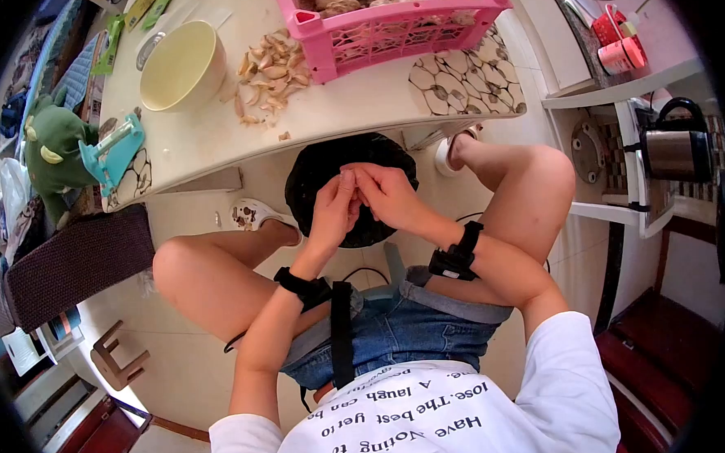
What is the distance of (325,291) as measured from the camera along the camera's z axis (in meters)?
0.368

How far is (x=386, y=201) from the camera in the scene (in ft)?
0.987

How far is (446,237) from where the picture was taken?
11.87 inches

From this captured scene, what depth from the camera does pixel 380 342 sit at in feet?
1.122

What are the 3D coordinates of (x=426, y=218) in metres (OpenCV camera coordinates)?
(0.078, -0.009, 0.297)

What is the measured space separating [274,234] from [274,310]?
334mm

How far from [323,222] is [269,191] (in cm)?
53.2

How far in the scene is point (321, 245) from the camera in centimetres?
31.3

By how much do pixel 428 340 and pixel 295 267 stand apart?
8.71 inches

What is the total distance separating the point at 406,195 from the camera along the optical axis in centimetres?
29.7

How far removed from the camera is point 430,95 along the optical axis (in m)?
0.256

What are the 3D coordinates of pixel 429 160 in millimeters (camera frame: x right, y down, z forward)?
(203, -200, 726)

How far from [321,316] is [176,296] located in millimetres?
231

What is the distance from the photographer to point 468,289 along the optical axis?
1.164ft

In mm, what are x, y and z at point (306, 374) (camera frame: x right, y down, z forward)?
(-90, 242, 351)

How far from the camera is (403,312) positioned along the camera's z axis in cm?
41.5
